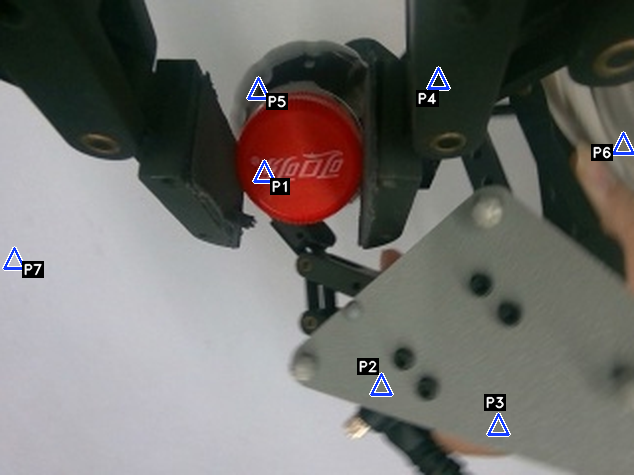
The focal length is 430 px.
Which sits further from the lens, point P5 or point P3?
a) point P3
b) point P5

b

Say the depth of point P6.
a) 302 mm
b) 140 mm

a

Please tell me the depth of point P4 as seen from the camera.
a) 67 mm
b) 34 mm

a

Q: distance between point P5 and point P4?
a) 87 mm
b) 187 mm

a

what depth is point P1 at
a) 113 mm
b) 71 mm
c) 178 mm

a

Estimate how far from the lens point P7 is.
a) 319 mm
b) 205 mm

a

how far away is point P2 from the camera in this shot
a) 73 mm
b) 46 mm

a

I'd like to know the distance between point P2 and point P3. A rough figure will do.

19 mm

